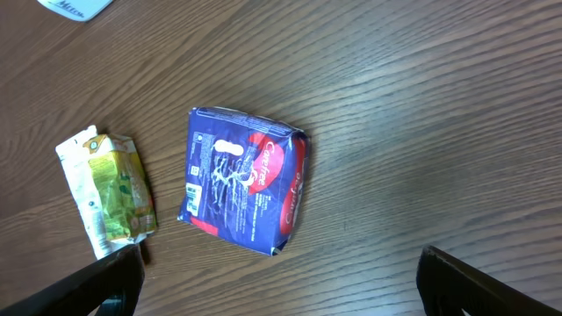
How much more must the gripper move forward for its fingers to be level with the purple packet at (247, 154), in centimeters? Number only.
17.1
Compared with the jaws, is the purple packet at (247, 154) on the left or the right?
left
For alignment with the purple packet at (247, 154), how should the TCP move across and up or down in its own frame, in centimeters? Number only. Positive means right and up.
-3.0, -3.7
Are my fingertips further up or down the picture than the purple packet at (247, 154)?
down
